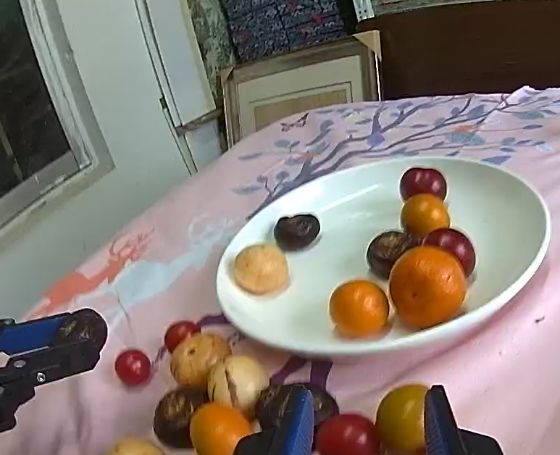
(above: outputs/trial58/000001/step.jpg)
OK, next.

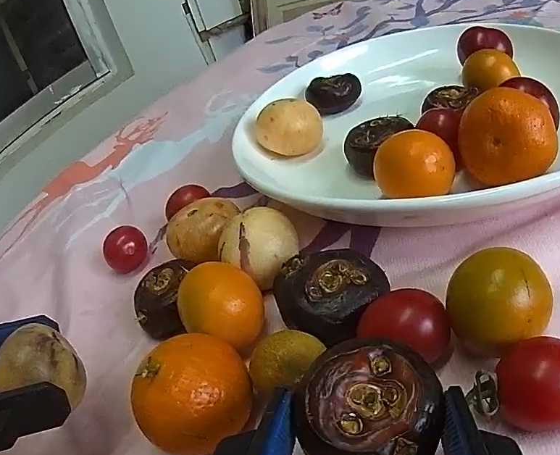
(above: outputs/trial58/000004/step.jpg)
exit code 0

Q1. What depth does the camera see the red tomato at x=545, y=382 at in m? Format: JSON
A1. {"value_m": 0.10}

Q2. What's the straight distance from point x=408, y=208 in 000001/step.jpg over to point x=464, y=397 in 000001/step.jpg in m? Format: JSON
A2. {"value_m": 0.16}

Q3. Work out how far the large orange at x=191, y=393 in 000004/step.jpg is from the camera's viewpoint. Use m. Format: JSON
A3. {"value_m": 0.13}

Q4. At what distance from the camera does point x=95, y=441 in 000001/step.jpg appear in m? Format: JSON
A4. {"value_m": 0.27}

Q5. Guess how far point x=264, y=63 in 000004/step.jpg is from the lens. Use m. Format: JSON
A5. {"value_m": 0.54}

